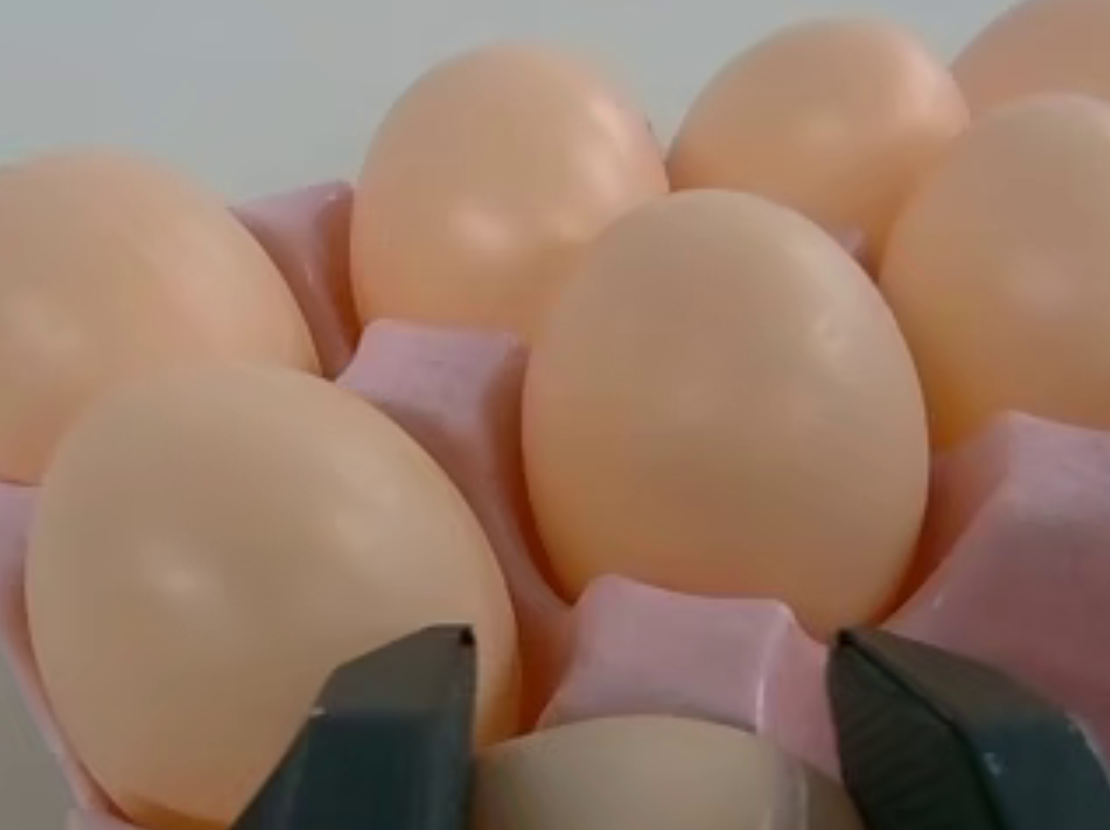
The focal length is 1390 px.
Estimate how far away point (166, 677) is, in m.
0.108
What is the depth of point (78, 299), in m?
0.126
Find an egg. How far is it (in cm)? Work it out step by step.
Pixel: (719, 390)
Edges: (526, 376), (924, 433)
Size in pixels = sqrt((924 - 526)**2 + (433 - 376)**2) = 402 px
True size ~ 3.6 cm
Distance from the camera = focal length * true size / size in pixels = 1390 * 3.6 / 402 = 12.4 cm
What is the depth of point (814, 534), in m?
0.116
